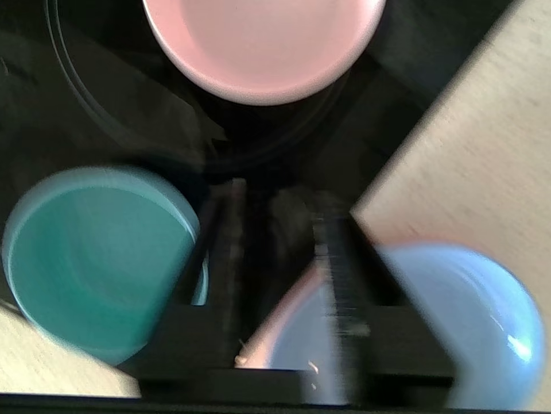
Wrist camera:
point-to-point distance the plates at (471, 321)–the teal bowl at (99, 264)	282 mm
depth at the plates at (471, 321)	298 mm
the spot at pixel (299, 121) depth	254 mm
range the spot at pixel (302, 204) to the spot at pixel (491, 58)	154 mm
